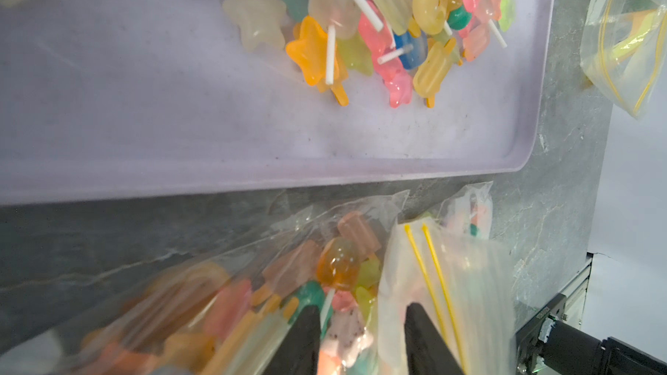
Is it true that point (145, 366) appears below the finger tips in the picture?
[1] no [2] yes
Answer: [2] yes
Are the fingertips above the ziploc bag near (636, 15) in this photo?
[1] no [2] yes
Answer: [1] no
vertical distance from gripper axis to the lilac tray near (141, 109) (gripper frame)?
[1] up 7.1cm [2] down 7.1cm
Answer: [1] up 7.1cm
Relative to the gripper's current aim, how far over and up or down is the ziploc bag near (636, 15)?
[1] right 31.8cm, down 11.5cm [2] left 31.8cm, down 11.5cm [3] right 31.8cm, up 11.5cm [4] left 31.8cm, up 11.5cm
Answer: [3] right 31.8cm, up 11.5cm
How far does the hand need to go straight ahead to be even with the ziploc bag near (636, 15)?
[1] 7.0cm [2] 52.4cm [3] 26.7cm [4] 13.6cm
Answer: [3] 26.7cm
